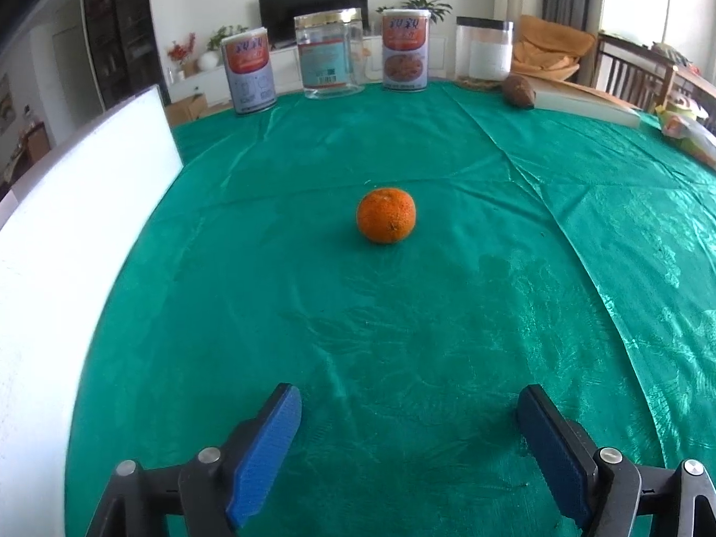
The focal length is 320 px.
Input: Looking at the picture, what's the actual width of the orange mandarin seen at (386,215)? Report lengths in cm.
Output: 3.2
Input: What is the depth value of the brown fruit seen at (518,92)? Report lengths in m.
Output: 0.317
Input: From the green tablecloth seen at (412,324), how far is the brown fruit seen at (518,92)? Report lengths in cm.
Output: 34.9
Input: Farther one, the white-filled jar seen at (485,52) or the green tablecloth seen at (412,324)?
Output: white-filled jar
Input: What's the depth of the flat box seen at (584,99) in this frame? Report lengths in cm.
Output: 33.2
